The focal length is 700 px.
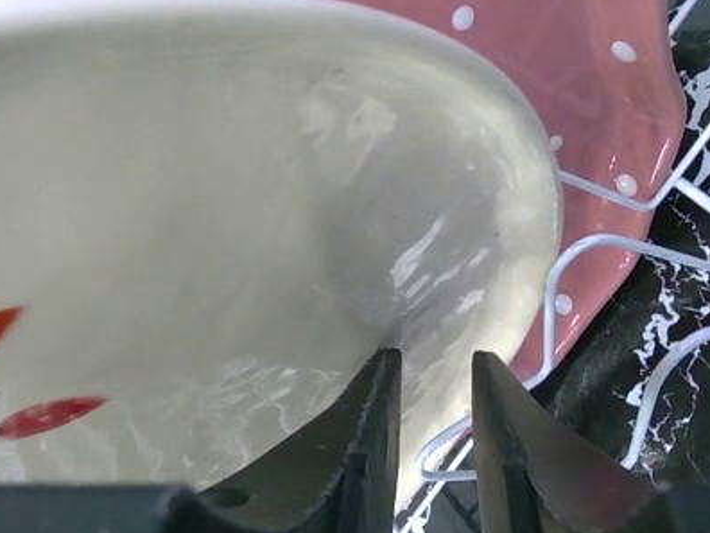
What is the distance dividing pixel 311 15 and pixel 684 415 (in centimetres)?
18.8

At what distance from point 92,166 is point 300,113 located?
29mm

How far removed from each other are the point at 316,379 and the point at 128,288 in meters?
0.05

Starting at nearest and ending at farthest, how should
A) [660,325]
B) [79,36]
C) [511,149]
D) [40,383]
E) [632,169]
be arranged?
1. [79,36]
2. [40,383]
3. [511,149]
4. [632,169]
5. [660,325]

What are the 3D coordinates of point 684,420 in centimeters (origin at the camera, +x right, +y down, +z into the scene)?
(10.7, 5.0, 21.6)

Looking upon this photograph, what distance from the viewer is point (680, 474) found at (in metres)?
0.22

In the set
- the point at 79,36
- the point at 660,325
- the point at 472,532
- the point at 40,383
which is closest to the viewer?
the point at 79,36

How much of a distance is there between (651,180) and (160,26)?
16.4 centimetres

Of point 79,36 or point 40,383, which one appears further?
point 40,383

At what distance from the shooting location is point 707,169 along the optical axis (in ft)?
0.71

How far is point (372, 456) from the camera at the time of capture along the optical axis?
0.291ft

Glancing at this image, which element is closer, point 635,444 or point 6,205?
point 6,205

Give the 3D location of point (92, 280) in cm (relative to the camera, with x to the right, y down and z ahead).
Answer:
(-3.4, 0.2, 9.6)

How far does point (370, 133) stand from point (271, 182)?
0.67 inches

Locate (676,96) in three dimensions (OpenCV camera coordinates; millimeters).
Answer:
(88, -47, 183)

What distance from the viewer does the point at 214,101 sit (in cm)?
9.1

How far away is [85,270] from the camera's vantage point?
0.310ft

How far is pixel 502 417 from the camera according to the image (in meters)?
0.10

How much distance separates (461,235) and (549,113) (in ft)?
0.21

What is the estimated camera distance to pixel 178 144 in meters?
0.09

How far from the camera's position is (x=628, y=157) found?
0.636 feet

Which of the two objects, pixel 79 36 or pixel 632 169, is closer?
pixel 79 36

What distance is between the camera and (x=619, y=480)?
0.255 ft
